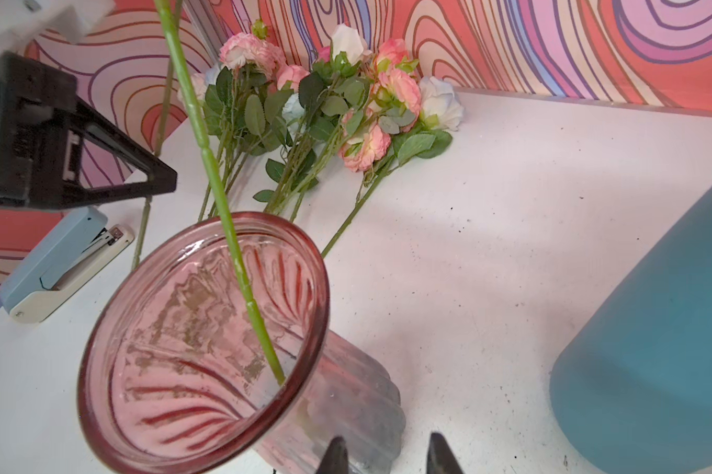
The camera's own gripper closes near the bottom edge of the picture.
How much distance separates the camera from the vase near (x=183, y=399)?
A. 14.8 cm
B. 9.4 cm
A
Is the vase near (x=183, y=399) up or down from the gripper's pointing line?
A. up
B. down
B
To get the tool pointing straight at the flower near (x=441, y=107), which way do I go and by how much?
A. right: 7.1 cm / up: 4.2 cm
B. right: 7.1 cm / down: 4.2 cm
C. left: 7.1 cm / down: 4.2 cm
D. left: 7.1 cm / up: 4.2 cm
A
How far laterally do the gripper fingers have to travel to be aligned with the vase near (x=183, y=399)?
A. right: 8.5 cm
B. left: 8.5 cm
B
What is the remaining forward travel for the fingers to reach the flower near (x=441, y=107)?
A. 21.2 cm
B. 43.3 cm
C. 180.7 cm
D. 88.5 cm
B
